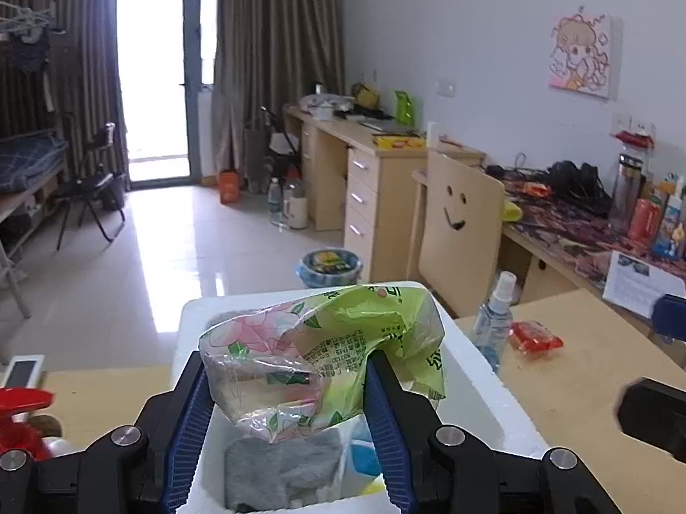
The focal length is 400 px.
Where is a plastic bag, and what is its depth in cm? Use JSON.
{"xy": [285, 368], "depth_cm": 10.5}
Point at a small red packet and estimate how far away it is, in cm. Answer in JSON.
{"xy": [528, 336], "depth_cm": 43.4}
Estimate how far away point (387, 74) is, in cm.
249.0
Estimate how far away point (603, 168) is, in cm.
98.9
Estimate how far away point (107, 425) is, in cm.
34.2
